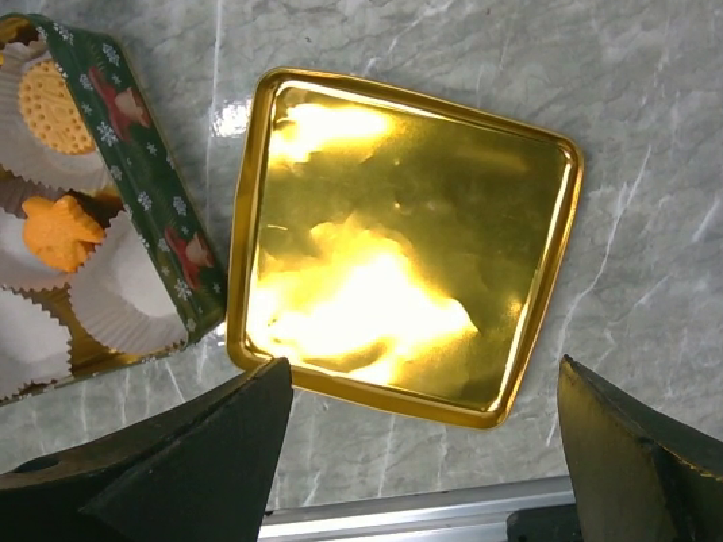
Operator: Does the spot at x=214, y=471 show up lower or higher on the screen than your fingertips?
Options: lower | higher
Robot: lower
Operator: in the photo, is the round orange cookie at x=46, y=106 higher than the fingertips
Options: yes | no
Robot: yes
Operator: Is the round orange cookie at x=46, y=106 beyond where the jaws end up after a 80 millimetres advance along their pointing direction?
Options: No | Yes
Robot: Yes
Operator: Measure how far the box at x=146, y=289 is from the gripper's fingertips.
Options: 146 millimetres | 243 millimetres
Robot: 243 millimetres
